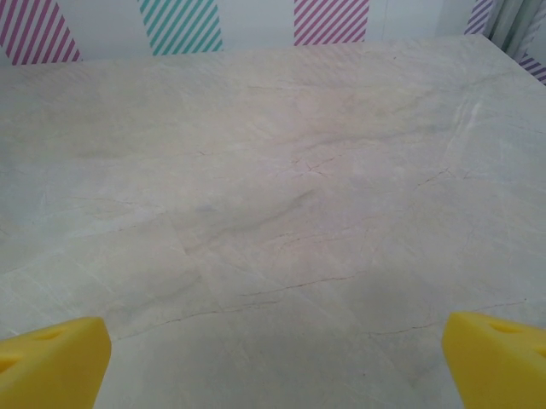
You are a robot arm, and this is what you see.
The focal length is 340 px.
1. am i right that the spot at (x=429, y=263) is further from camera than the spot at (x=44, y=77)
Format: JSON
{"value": false}
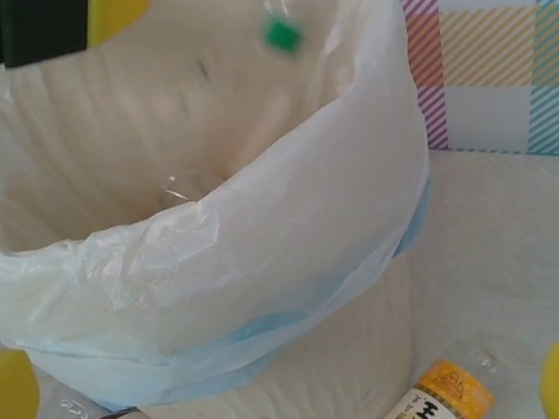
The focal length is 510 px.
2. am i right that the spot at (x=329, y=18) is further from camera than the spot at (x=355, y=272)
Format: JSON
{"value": true}
